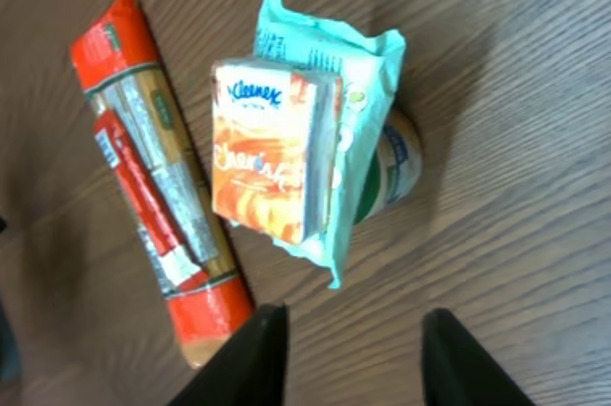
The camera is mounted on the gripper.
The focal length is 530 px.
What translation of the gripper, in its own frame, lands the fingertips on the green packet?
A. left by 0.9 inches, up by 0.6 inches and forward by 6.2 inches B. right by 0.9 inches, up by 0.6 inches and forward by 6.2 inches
A

